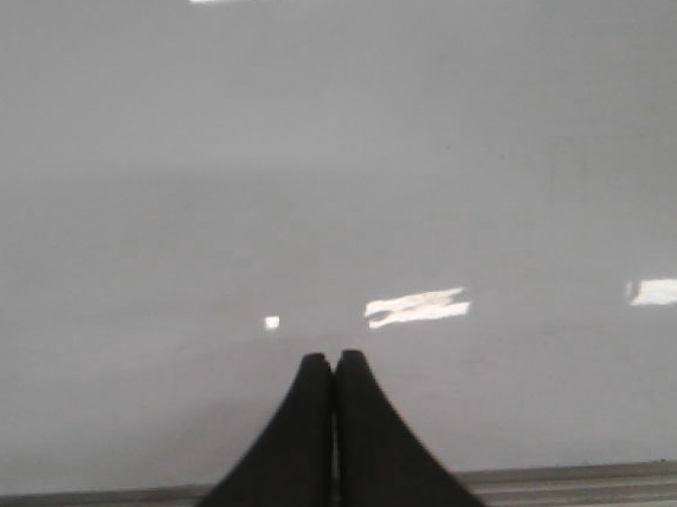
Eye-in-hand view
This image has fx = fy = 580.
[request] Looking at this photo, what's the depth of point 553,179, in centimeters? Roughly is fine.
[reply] 17 cm
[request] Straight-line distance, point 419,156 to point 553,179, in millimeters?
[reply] 40 mm
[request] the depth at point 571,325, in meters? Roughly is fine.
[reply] 0.18 m
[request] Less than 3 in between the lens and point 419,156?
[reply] nope
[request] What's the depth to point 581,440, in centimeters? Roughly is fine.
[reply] 18 cm
